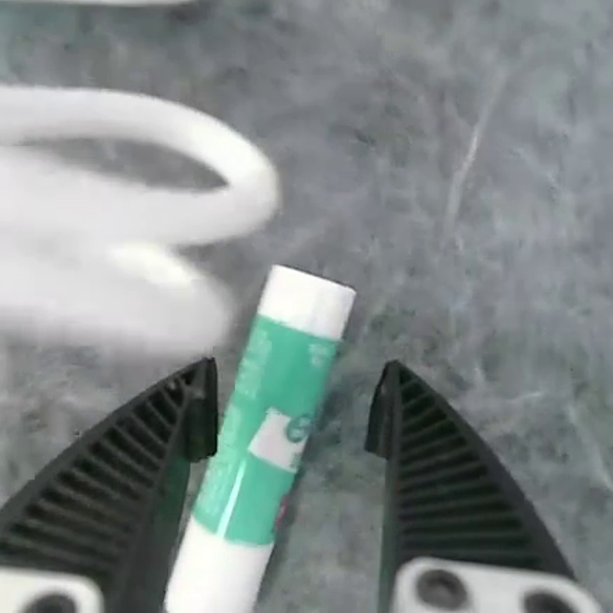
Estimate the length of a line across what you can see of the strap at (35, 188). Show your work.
Real size ≈ 6.4 cm
Edges: (15, 328), (51, 88)
Size in pixels = √((51 − 15)² + (328 − 88)²) = 243 px
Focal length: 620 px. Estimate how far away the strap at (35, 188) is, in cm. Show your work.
Distance = focal length × real size ÷ size in pixels = 620 × 6.4 ÷ 243 = 16.3 cm
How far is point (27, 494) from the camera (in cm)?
9.1
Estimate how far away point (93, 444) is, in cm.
10.4
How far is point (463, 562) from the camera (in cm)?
8.2
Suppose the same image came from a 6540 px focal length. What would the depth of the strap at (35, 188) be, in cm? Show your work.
Distance = focal length × real size ÷ size in pixels = 6540 × 6.4 ÷ 243 = 172.2 cm
